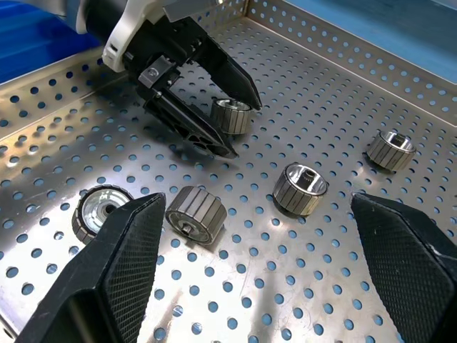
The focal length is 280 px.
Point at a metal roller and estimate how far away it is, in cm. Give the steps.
Location: (390, 150)
Endpoints: (374, 140), (409, 161)
Size in pixels = sqrt((409 - 374)^2 + (161 - 140)^2) = 41 px
Actual size ≈ 3.6 cm
Depth = focal length * actual size / size in pixels = 280 * 3.6 / 41 = 24.6 cm
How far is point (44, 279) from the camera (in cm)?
16.6
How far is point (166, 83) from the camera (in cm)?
19.5
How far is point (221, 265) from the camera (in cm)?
19.0
